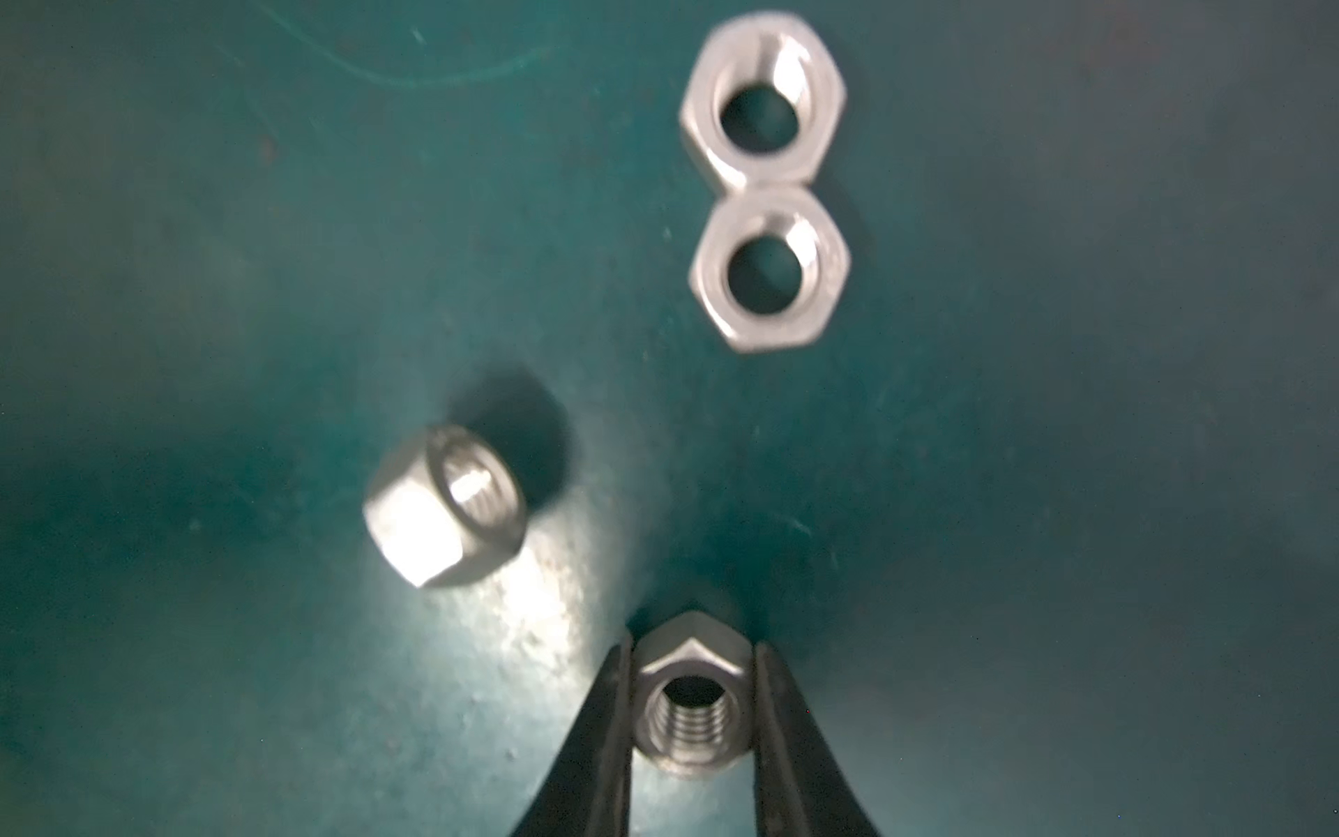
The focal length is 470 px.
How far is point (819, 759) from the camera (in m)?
0.07
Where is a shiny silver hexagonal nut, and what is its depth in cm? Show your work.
Pixel: (764, 47)
Edge pixels: (680, 110), (845, 90)
Size in pixels = sqrt((845 - 680)^2 + (110 - 90)^2) = 166 px
True size: about 2.6 cm
Depth = focal length * true size / size in pixels = 470 * 2.6 / 166 = 7.4 cm
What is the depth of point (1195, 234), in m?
0.09
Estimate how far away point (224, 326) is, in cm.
9.1
